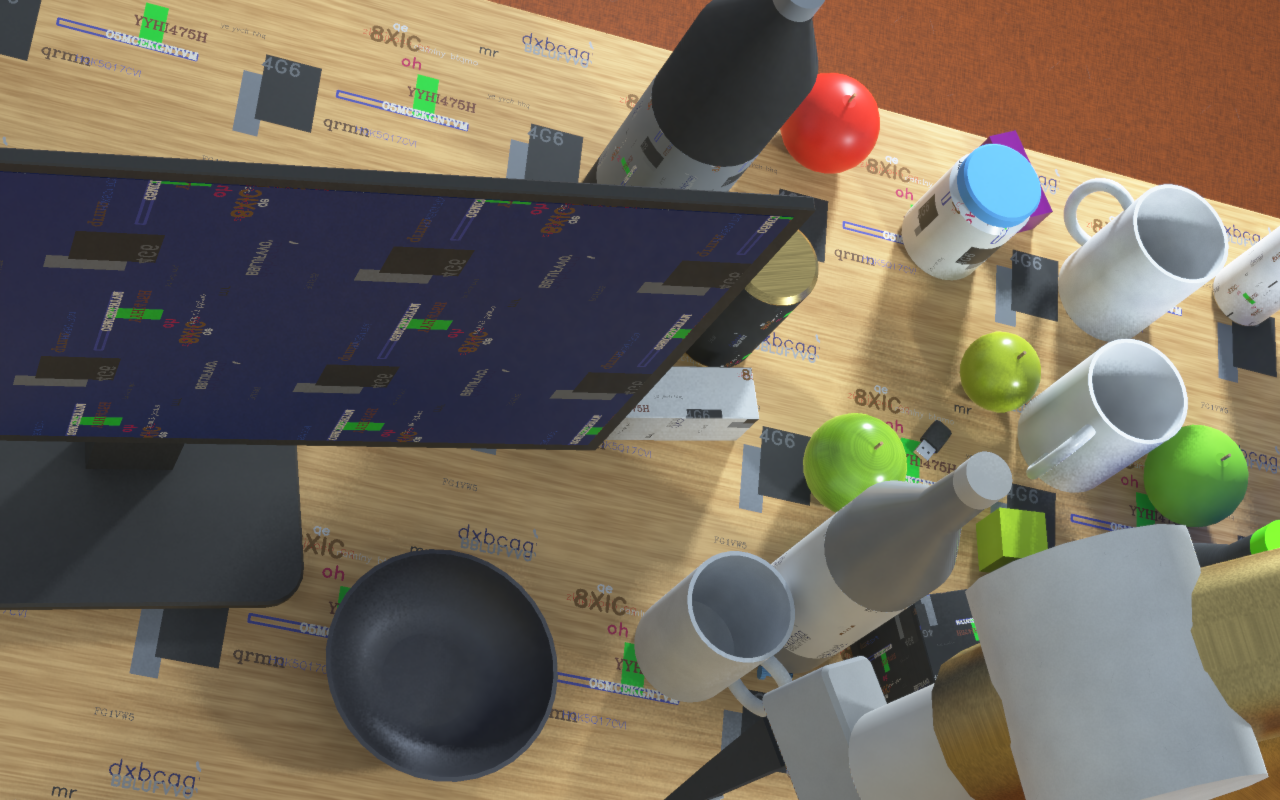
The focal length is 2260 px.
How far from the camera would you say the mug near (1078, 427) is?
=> 5.3ft
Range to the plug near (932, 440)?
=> 5.5ft
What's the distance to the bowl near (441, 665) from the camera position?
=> 4.8ft
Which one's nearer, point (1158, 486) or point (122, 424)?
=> point (122, 424)
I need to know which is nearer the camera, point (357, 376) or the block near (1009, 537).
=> point (357, 376)
